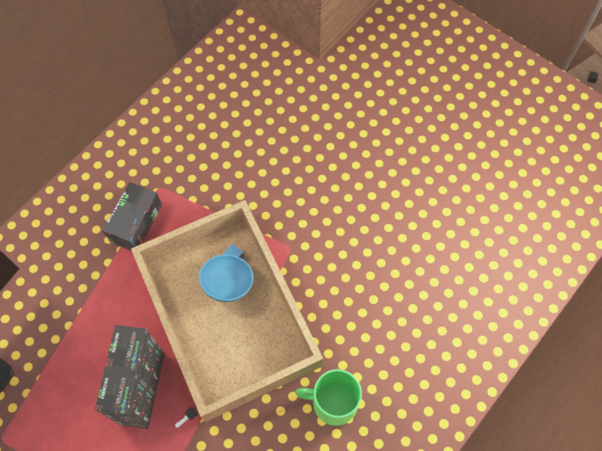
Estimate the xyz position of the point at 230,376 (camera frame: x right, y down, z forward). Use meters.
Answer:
(-0.144, 0.308, 1.524)

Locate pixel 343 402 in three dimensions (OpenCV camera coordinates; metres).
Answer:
(0.086, 0.357, 1.503)

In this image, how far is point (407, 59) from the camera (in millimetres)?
1828

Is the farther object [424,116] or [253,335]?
[424,116]

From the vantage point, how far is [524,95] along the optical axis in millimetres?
1785

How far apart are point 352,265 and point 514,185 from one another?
1.375 ft

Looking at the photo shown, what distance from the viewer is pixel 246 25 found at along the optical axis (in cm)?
186.8

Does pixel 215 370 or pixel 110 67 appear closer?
pixel 215 370

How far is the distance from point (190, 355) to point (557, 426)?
3.971ft

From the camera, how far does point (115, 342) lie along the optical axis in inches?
53.35

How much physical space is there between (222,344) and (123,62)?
1.48 m

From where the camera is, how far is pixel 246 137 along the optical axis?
174.4 centimetres

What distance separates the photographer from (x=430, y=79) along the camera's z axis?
5.921 ft

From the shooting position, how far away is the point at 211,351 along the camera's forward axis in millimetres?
1544

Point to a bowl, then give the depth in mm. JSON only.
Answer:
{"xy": [226, 278], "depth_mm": 1577}

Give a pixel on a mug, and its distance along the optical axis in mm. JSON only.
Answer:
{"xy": [334, 397], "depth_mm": 1507}

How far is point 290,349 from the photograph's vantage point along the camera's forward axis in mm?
1545

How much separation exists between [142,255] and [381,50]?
2.530ft
